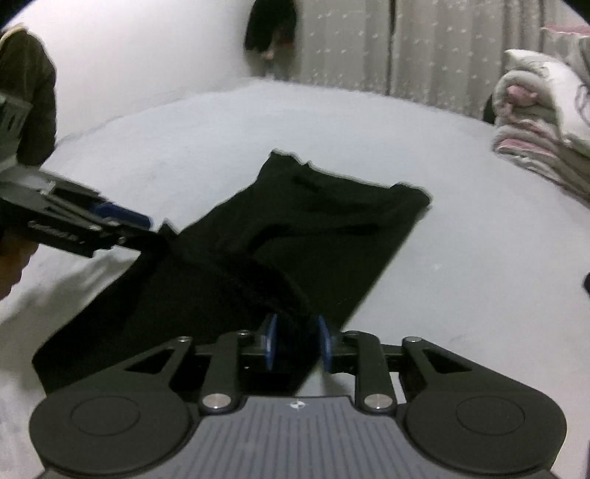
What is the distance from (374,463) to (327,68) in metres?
2.658

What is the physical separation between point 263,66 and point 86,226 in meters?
2.824

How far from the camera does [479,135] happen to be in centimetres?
71.1

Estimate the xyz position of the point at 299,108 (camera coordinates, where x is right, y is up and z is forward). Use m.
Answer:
(0.009, 0.445, 0.748)

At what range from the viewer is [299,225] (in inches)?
10.10

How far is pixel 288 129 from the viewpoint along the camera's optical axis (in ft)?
1.841

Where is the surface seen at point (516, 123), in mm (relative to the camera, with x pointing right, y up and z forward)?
(611, 370, 515)

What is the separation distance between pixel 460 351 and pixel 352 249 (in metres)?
0.127

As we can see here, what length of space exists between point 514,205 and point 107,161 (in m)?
0.783

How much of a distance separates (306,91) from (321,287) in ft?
3.761

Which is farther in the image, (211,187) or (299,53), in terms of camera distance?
(299,53)

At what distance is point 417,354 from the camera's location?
0.079 m

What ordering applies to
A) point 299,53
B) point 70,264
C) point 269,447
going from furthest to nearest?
1. point 299,53
2. point 70,264
3. point 269,447

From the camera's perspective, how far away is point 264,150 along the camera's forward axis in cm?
45.5

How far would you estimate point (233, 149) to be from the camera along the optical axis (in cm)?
46.2

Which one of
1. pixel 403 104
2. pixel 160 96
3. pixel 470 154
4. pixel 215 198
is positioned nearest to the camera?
pixel 215 198

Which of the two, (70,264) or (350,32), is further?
(350,32)

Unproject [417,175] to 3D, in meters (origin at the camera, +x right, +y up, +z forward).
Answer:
(0.189, 0.128, 0.392)

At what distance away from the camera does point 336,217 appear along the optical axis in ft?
0.879

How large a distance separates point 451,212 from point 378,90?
86.45 inches

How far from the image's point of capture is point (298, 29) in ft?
6.251

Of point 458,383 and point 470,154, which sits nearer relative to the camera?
point 458,383

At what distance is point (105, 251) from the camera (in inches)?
9.83
